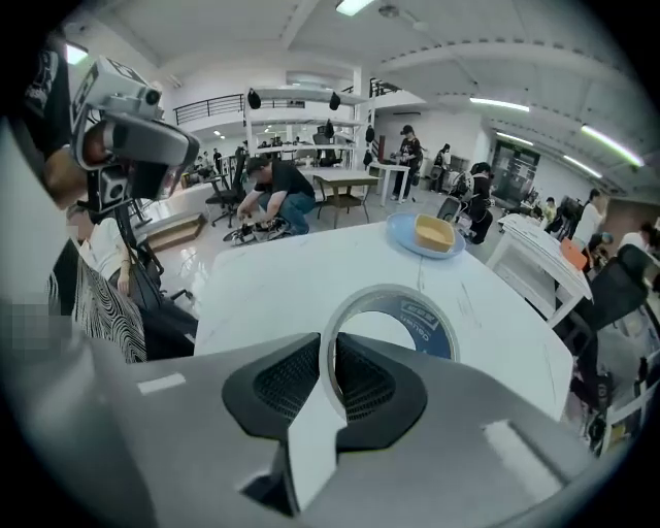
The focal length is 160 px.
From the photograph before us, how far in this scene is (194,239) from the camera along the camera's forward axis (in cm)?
194.8

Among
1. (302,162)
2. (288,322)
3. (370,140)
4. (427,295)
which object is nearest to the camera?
(288,322)

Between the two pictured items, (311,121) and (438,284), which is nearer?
(438,284)

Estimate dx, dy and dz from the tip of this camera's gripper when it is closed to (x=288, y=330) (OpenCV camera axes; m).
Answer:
(-0.060, 0.060, 0.122)

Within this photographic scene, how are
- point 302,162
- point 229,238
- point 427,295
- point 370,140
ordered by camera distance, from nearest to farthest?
1. point 427,295
2. point 229,238
3. point 370,140
4. point 302,162

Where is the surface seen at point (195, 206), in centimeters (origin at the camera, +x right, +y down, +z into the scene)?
(-247.4, -95.3, 224.8)

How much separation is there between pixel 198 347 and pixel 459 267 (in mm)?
591

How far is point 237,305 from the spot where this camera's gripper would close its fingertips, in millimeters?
227

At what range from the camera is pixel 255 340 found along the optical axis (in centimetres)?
21.1

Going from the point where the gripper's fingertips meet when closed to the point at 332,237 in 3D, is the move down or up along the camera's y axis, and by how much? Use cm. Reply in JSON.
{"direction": "up", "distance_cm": 11.4}

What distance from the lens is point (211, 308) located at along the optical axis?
0.25 m

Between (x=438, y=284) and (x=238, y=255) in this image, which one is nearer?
(x=438, y=284)

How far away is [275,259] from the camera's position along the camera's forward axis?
36.5 centimetres

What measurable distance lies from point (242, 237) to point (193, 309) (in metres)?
0.95

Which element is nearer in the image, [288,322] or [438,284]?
[288,322]

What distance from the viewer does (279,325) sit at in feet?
0.77

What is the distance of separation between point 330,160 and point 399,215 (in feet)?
10.79

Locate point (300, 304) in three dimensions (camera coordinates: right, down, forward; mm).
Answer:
(-54, 82, 269)

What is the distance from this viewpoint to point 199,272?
4.757ft

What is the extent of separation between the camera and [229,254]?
372 mm

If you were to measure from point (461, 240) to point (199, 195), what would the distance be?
345.9cm

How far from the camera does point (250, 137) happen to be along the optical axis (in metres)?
1.60

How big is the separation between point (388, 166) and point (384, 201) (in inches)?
25.34

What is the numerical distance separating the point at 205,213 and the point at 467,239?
14.802 feet

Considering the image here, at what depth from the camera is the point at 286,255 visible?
377 mm

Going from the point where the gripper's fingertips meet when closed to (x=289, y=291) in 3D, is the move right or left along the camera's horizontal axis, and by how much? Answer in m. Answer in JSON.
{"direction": "left", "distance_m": 0.073}

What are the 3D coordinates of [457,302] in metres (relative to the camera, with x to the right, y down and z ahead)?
(0.261, 0.090, 0.263)
